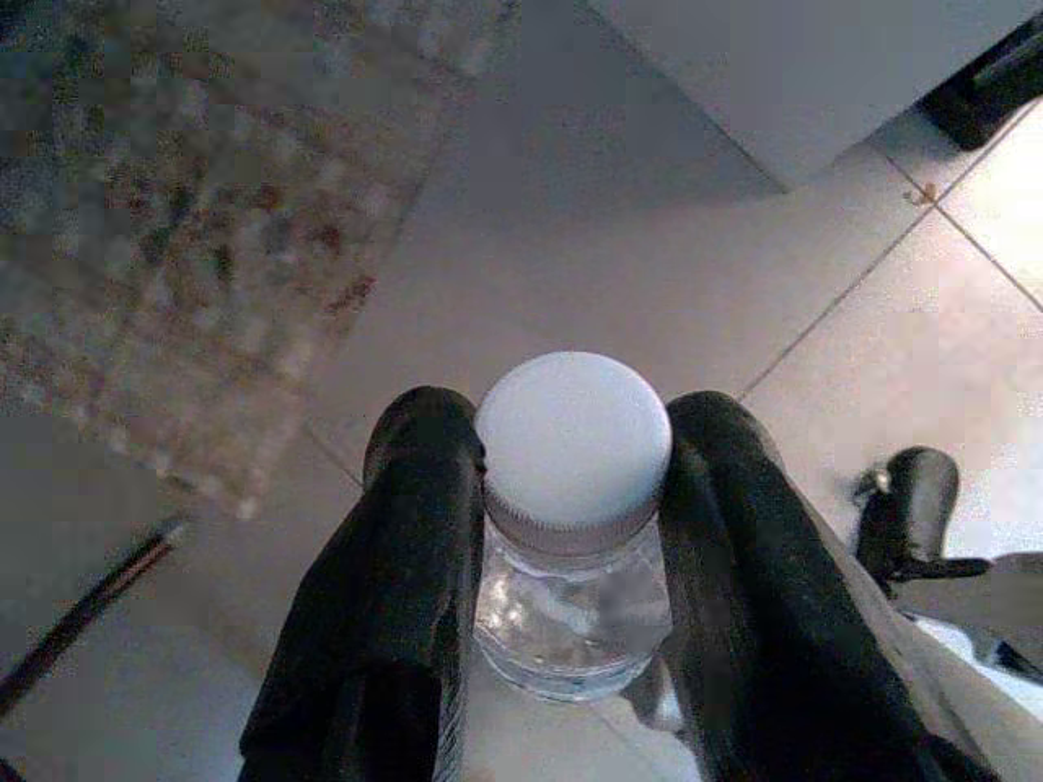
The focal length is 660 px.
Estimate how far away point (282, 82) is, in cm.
63.7
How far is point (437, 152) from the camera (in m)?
0.628
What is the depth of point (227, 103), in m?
0.641
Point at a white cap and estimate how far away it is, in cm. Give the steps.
Position in the image: (574, 427)
Opposite edges: (564, 353), (589, 553)
Size in pixels = sqrt((589 - 564)**2 + (553 - 353)**2) = 202 px
Real size ~ 2.9 cm
Distance = focal length * real size / size in pixels = 660 * 2.9 / 202 = 9.5 cm
